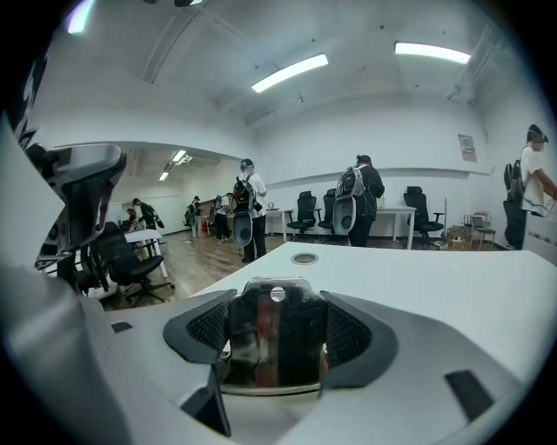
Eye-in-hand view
Q1. The surface at (184, 240) is it farther from camera than the surface at (162, 268)?
A1. Yes.

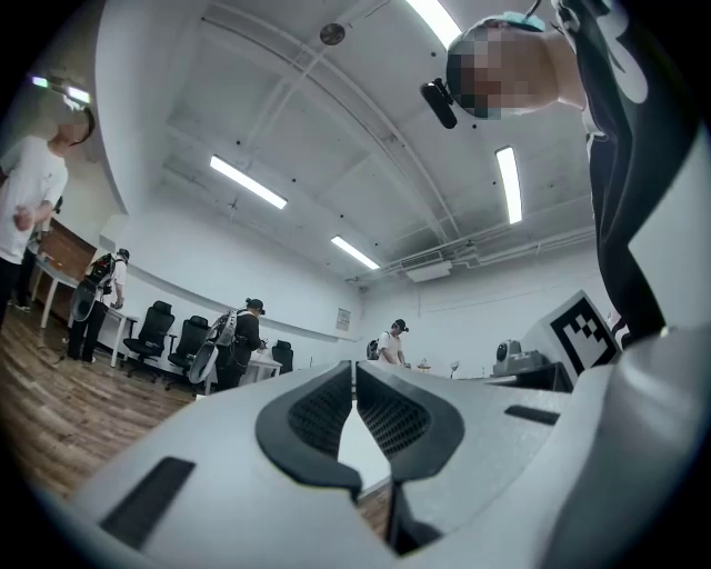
Q2. The surface at (370, 142) is it farther from camera than the surface at (461, 201)?
A2. No.

